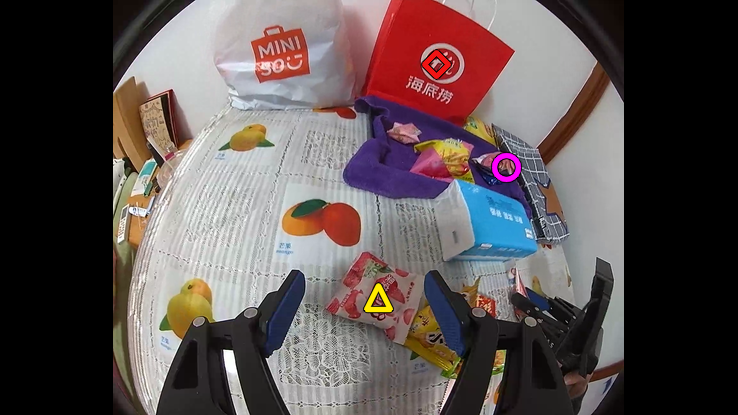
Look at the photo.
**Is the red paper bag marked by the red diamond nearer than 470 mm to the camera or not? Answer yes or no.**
yes

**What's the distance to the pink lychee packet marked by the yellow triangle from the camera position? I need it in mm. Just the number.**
160

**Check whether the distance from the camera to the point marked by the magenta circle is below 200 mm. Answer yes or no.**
no

